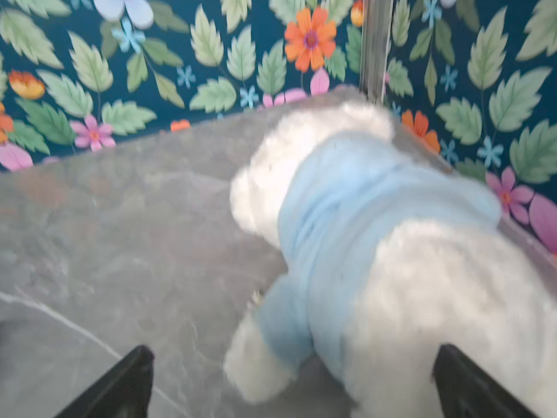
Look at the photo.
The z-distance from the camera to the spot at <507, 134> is 301 mm.
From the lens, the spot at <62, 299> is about 277 mm away.
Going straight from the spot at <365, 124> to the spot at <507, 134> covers 211 mm.
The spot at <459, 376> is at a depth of 81 mm.
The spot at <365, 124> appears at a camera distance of 200 mm.
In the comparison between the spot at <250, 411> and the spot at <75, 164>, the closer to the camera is the spot at <250, 411>.
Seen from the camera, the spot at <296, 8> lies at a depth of 420 mm.
